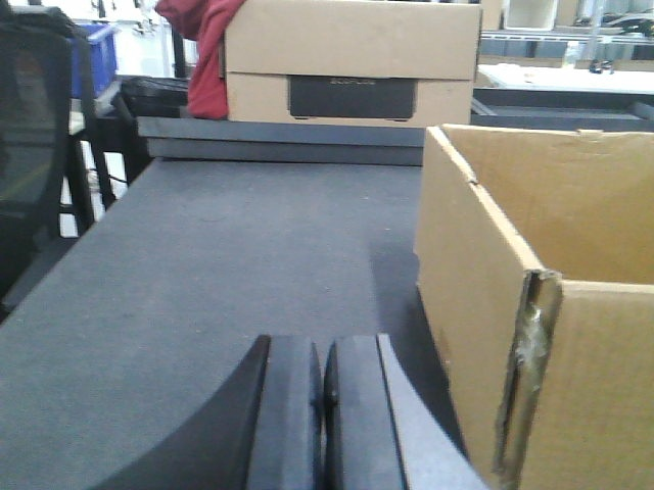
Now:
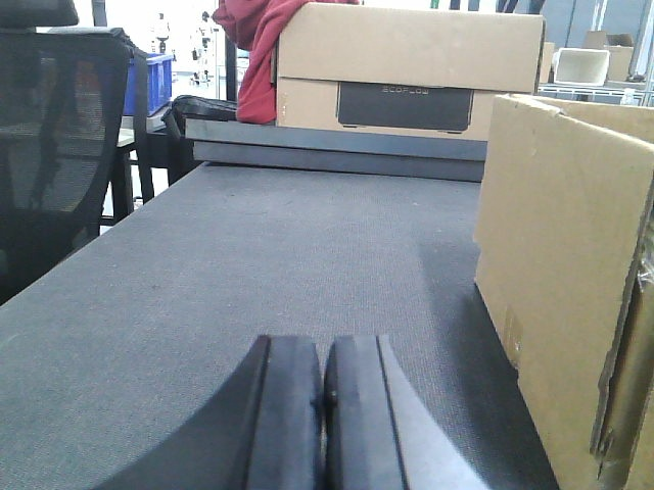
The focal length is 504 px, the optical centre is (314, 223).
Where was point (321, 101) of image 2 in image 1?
[271, 94]
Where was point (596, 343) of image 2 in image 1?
[495, 391]
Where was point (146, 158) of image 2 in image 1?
[99, 142]
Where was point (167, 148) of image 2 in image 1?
[118, 131]
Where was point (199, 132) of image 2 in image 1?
[152, 129]
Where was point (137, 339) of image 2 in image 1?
[117, 375]
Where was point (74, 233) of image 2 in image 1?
[34, 231]
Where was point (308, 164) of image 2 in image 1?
[262, 156]
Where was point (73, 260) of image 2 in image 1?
[44, 290]
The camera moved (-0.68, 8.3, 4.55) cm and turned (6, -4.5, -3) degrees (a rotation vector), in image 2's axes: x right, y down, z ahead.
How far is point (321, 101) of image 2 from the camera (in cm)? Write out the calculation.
Same point in image 1: (271, 94)
Lens distortion: small
Without the rotation = (271, 94) rotated by (-6, 4.5, 3) degrees = (316, 148)
Shift in y = 148 - 101 = 47 px
Pixels from centre = 148 - 223 = -75 px
Depth = (focal length · move down - pixels from centre · move ahead) / shift = (504 · 8.3 - (-75) · 4.55) / 47 = (4183.2 - (-341.25)) / 47 = 4524.45 / 47 = 96.3 cm
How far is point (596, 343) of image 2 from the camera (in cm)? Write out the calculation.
Same point in image 1: (495, 391)
Lens distortion: small
Without the rotation = (495, 391) rotated by (-6, 4.5, 3) degrees = (539, 470)
Shift in y = 470 - 343 = 127 px
Pixels from centre = 470 - 223 = 247 px
Depth = (focal length · move down - pixels from centre · move ahead) / shift = (504 · 8.3 - 247 · 4.55) / 127 = (4183.2 - 1123.85) / 127 = 3059.35 / 127 = 24.1 cm
